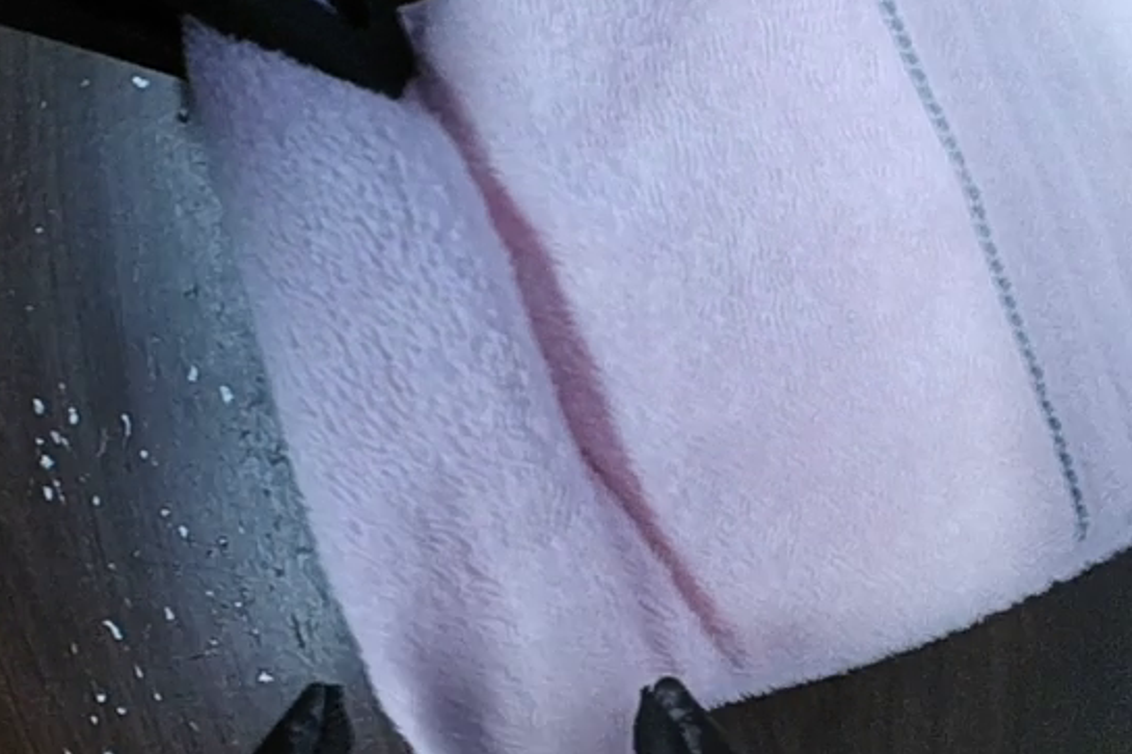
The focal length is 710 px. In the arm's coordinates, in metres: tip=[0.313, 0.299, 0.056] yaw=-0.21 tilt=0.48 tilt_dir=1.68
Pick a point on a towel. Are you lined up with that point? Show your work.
Towel: pixel (701, 331)
Where the gripper would land: (507, 674)
Error right in the image ≈ 0.033 m
Error up in the image ≈ 0.056 m
Image right, in the arm's axes = (cos(yaw), sin(yaw)) = (cos(-0.21), sin(-0.21)) = (0.978, -0.208)
Image up, in the arm's axes = (-sin(yaw), cos(yaw)) = (0.208, 0.978)
Move = error right · image right + error up · image up = 0.033 · (0.978, -0.208) + 0.056 · (0.208, 0.978) = (0.044, 0.048) m
Goal = tip + move = (0.313, 0.299) + (0.044, 0.048) = (0.357, 0.347) m
Distance to move = √(0.044² + 0.048²) = 0.065 m
Lined up (within 0.02 m)? 0.065 ≥ 0.02, so no
